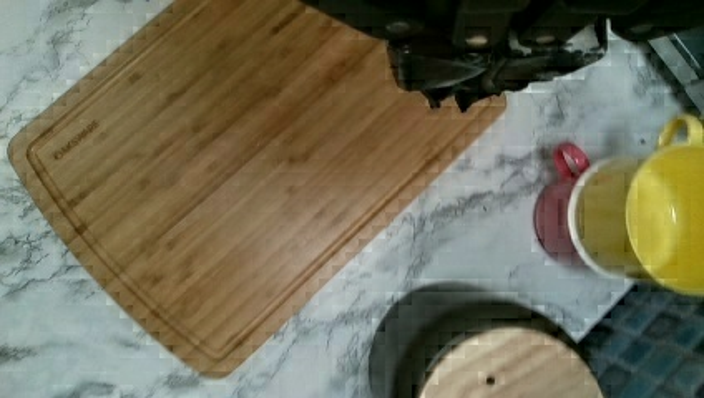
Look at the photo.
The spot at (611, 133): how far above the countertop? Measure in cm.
~0.0 centimeters
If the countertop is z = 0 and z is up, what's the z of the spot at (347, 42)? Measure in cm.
~1.9 centimeters
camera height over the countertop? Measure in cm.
~51.1 centimeters
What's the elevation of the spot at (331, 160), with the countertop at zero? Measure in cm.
~1.6 centimeters
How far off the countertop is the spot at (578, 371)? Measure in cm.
~15.4 centimeters
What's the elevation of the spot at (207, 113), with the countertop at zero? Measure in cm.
~1.6 centimeters
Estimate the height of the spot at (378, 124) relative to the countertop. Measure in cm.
~1.7 centimeters
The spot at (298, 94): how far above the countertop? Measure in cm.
~1.8 centimeters
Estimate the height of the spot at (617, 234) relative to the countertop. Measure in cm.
~13.6 centimeters
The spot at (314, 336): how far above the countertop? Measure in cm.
~0.0 centimeters
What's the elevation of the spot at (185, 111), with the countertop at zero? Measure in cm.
~1.5 centimeters
